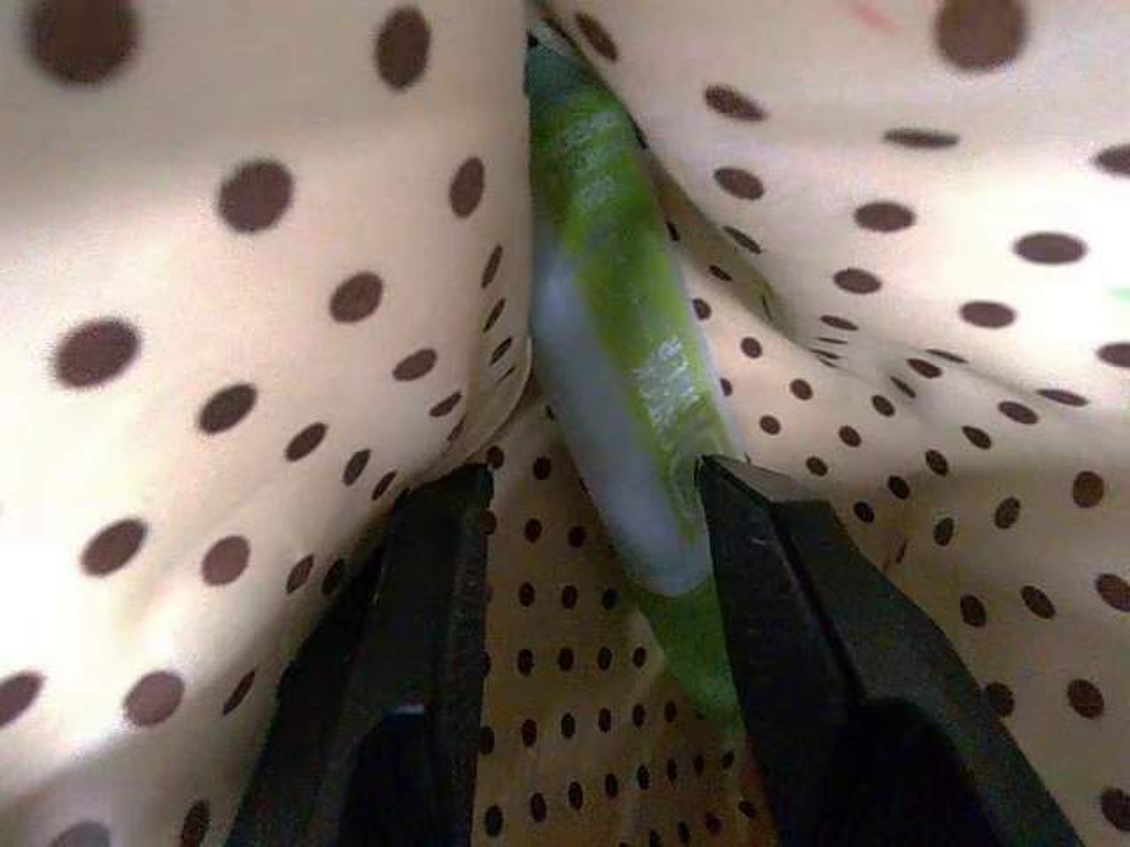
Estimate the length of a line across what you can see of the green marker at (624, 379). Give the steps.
Actual span: about 2.5 cm
Opposite edges: (551, 403), (706, 354)
Span in pixels = sqrt((706 - 551)^2 + (403 - 354)^2) = 163 px
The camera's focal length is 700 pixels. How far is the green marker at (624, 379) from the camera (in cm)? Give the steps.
Depth = focal length * actual span / span in pixels = 700 * 2.5 / 163 = 10.7 cm
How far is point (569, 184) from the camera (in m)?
0.09
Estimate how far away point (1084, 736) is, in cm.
8.1
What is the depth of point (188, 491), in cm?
5.7
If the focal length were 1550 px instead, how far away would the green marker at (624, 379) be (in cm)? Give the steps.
Depth = focal length * actual span / span in pixels = 1550 * 2.5 / 163 = 23.8 cm
